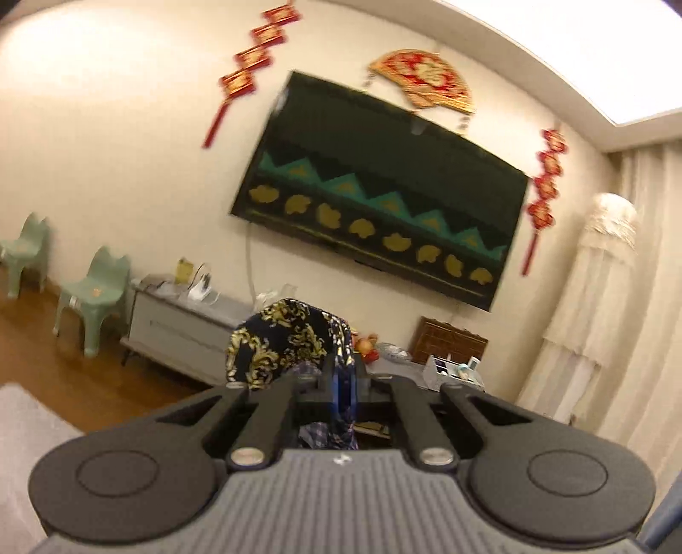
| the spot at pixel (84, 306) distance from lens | 3.7 feet |
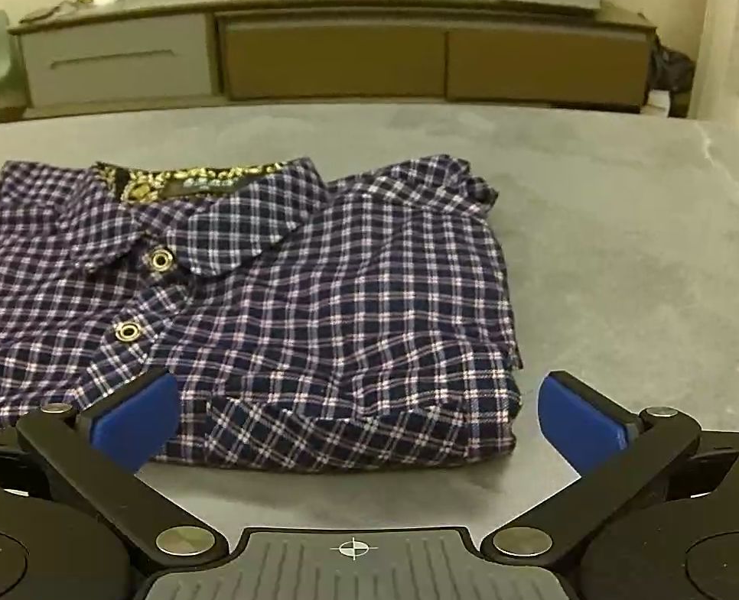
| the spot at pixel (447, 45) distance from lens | 4.0 feet |
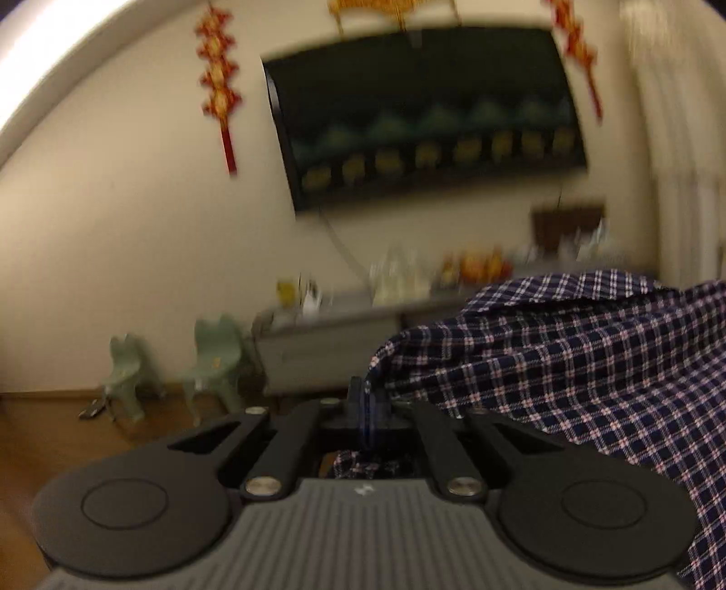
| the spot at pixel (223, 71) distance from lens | 4.1 feet |
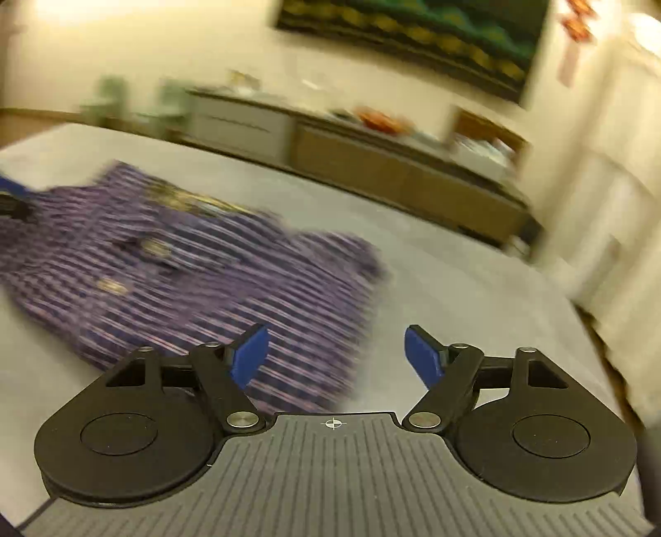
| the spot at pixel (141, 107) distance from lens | 4.6 feet |
